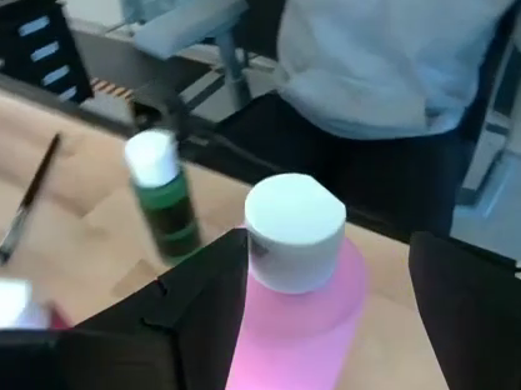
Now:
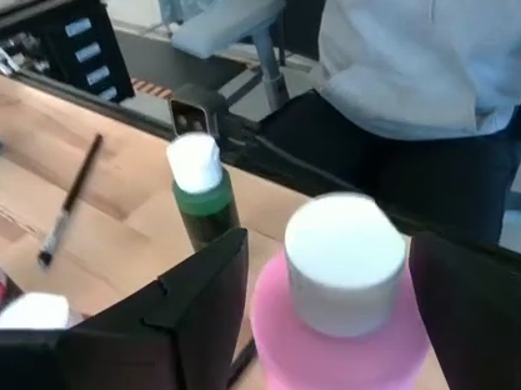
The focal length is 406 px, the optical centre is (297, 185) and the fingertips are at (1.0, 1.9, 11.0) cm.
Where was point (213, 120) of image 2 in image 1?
[173, 119]
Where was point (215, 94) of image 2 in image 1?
[176, 94]
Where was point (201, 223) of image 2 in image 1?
[159, 216]
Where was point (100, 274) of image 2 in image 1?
[60, 269]
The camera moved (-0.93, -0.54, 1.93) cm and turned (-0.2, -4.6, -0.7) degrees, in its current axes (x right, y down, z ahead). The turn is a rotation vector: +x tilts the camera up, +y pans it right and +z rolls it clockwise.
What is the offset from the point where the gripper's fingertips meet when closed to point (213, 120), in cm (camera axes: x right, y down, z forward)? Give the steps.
In image 1: (173, 119)
Lens distortion: small
Without the rotation = (173, 119) rotated by (0.2, 4.6, 0.7) degrees = (209, 118)
Shift in x = 209 - 213 = -4 px, too small to triangulate
Depth ~ 33.8 cm
Right of the camera = (x - centre x) * depth / focal length = (213 - 297) * 33.8 / 406 = -7.0 cm
Down from the camera = (y - centre y) * depth / focal length = (120 - 185) * 33.8 / 406 = -5.4 cm
Offset = (right, down, depth) - fingertips = (-7.0, -5.4, 33.8) - (1.0, 1.9, 11.0) = (-8.0, -7.3, 22.8) cm
If I closed now, would that point be between the fingertips? no
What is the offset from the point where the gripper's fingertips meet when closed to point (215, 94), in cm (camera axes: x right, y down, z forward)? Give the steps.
In image 1: (176, 94)
Lens distortion: small
Without the rotation = (176, 94) rotated by (0.2, 4.6, 0.7) degrees = (212, 93)
Shift in x = 212 - 215 = -3 px, too small to triangulate
Depth ~ 34.4 cm
Right of the camera = (x - centre x) * depth / focal length = (215 - 297) * 34.4 / 406 = -6.9 cm
Down from the camera = (y - centre y) * depth / focal length = (94 - 185) * 34.4 / 406 = -7.7 cm
Offset = (right, down, depth) - fingertips = (-6.9, -7.7, 34.4) - (1.0, 1.9, 11.0) = (-7.9, -9.6, 23.4) cm
If I closed now, would that point be between the fingertips? no
